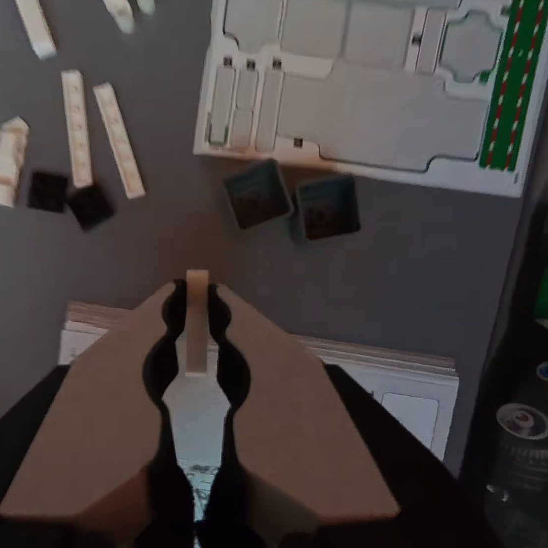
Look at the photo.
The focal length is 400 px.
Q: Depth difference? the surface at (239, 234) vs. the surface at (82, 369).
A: About 10.0 centimeters.
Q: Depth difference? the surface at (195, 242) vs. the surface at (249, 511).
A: About 11.5 centimeters.
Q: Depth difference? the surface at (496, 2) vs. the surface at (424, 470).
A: About 13.5 centimeters.
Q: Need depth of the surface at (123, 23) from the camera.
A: About 17.9 centimeters.
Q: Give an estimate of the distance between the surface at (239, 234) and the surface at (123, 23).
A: About 10.2 centimeters.
